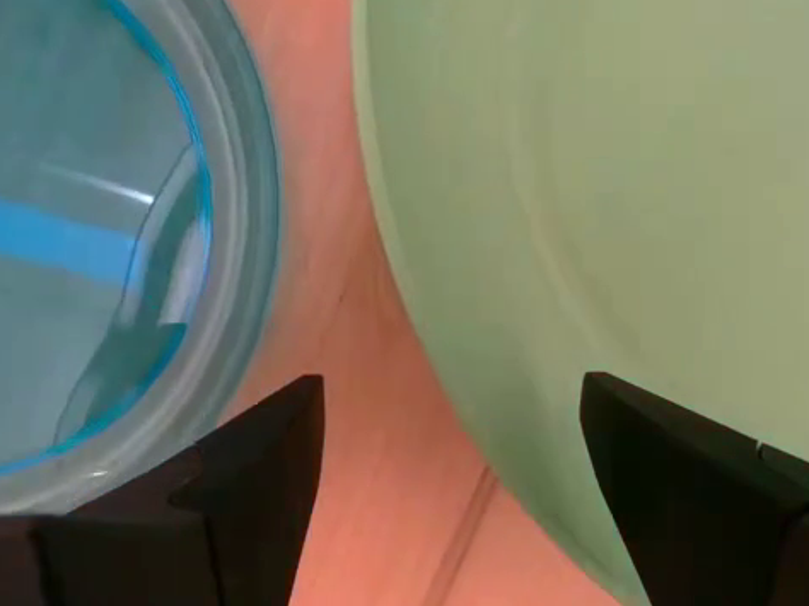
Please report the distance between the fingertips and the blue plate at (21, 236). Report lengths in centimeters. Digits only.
10.3
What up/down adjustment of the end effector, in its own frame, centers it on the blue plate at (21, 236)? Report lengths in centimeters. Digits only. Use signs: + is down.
-2.8
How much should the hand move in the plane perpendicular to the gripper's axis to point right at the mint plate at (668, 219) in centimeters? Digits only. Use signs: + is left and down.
-5.6, -3.0
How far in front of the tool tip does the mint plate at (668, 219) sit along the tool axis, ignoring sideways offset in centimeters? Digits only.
3.7
